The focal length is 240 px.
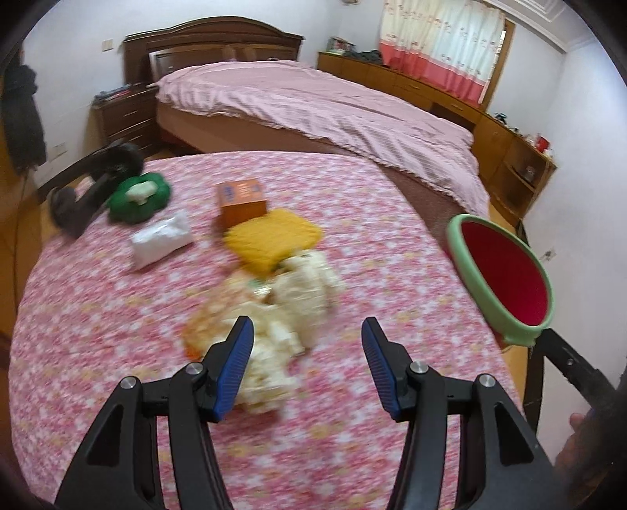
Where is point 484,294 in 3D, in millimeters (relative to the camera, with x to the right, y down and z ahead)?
(212, 43, 235)

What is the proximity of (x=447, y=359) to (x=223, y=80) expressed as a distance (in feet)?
5.624

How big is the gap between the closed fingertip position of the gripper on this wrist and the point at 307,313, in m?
0.034

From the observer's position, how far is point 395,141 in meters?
0.732

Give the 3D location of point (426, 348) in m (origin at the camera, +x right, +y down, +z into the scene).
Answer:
(0.110, 0.084, 0.199)

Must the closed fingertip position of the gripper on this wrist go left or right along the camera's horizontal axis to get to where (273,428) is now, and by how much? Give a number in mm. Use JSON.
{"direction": "left", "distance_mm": 26}

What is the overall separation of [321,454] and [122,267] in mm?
248

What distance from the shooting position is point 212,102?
945 millimetres

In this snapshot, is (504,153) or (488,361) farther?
(504,153)

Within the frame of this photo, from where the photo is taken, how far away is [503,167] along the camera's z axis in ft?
5.807

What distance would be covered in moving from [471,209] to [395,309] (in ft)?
2.077

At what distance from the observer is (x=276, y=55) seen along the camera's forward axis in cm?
188.0

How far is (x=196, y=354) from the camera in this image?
0.161 metres

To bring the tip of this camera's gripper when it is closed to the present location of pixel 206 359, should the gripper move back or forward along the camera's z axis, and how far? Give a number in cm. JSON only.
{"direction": "back", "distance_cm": 5.0}

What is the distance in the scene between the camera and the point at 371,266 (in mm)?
255

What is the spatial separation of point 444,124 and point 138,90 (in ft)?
7.150

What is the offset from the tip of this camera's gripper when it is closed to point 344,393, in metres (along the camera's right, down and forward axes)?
(0.026, 0.068, 0.033)

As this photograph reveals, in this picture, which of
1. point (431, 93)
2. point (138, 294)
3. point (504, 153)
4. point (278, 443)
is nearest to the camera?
point (278, 443)

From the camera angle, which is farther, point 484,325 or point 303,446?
point 484,325

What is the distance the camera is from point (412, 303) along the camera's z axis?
0.232m

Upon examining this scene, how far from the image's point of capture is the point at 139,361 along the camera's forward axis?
0.475 feet

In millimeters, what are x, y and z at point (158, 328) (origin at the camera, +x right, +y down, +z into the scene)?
(-127, 57, 167)

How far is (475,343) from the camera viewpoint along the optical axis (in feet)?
0.682

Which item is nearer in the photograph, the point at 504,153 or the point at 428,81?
the point at 504,153

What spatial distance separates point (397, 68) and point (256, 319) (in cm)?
343.9

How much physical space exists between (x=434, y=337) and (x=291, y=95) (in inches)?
51.24

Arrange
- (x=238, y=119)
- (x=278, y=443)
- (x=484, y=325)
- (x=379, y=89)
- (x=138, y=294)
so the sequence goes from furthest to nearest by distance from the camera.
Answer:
1. (x=379, y=89)
2. (x=238, y=119)
3. (x=484, y=325)
4. (x=138, y=294)
5. (x=278, y=443)
